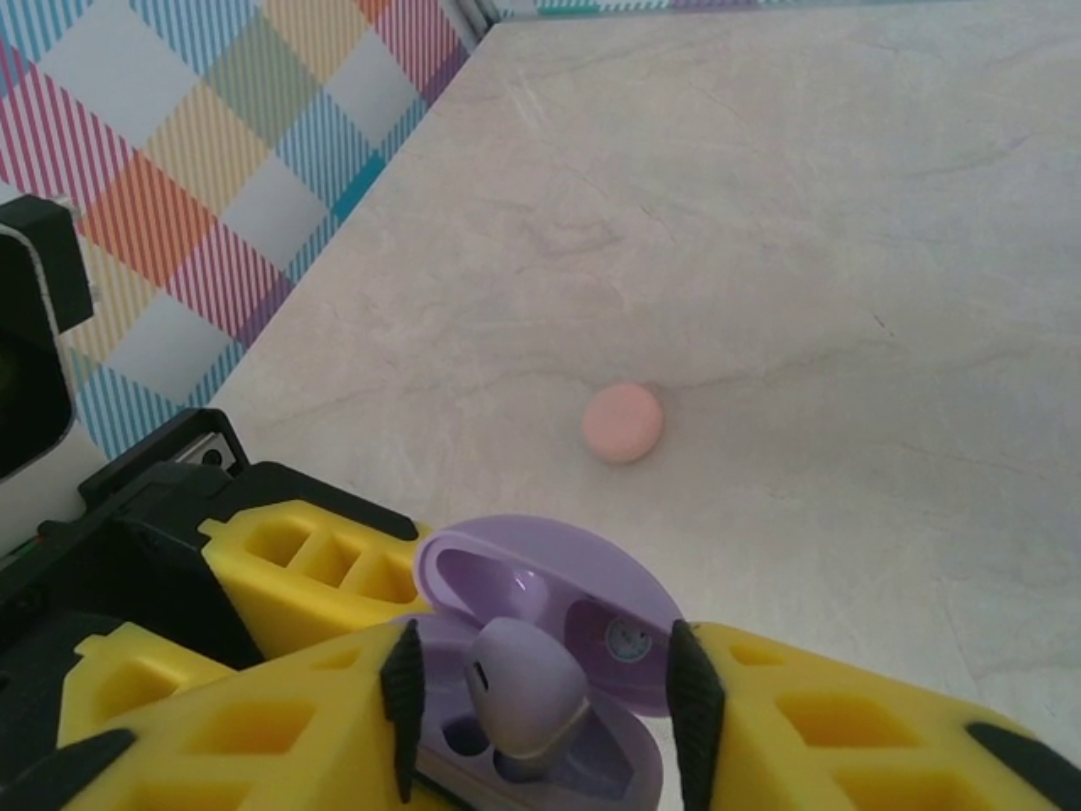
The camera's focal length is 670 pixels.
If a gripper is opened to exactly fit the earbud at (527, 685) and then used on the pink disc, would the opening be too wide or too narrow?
too narrow
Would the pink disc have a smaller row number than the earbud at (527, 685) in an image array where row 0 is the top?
yes
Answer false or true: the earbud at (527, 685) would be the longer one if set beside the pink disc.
false
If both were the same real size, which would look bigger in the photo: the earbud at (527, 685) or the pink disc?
the earbud
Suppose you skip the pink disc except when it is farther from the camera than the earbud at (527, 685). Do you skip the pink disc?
no
